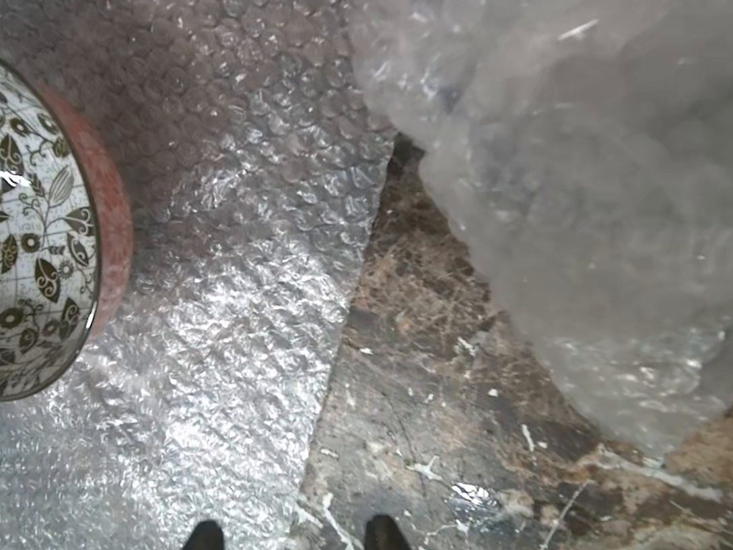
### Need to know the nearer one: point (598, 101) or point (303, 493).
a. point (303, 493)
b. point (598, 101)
b. point (598, 101)

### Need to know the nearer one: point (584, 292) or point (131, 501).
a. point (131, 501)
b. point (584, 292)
b. point (584, 292)

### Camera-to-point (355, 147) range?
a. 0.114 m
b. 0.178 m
b. 0.178 m

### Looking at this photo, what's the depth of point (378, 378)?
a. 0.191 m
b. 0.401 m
a. 0.191 m

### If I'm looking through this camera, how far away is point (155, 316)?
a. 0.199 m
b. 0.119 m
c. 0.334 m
a. 0.199 m

